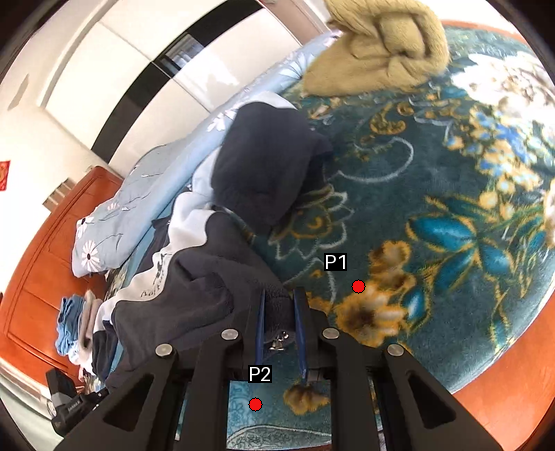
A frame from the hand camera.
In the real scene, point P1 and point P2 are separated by 0.121 metres, point to point.
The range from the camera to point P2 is 0.126 metres.
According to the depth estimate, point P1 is 0.130 metres from the camera.
